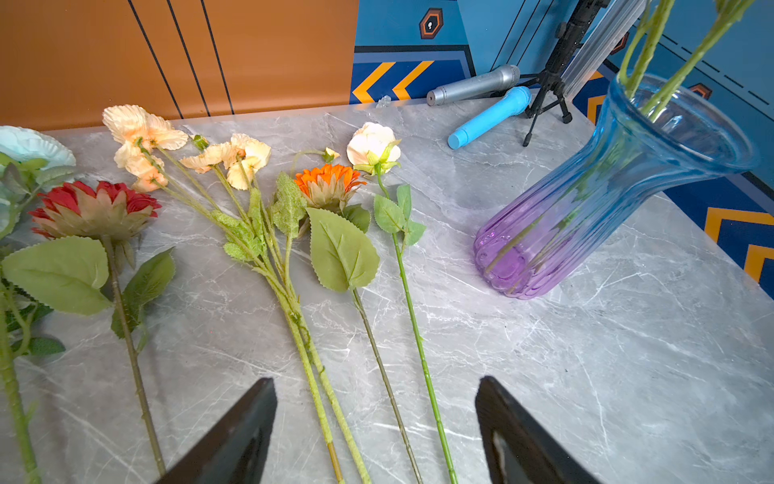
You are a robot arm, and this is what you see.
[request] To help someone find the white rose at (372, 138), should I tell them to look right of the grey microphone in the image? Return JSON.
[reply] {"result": "no"}
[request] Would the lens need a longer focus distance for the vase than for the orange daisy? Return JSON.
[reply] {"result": "no"}
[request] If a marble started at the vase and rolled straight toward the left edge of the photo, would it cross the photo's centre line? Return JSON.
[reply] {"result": "yes"}
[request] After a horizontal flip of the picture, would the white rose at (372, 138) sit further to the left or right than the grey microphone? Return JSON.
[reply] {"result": "right"}
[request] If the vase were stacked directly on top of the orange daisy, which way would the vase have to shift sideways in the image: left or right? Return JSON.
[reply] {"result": "left"}
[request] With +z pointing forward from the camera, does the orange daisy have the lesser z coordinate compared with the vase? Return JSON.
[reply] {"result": "no"}
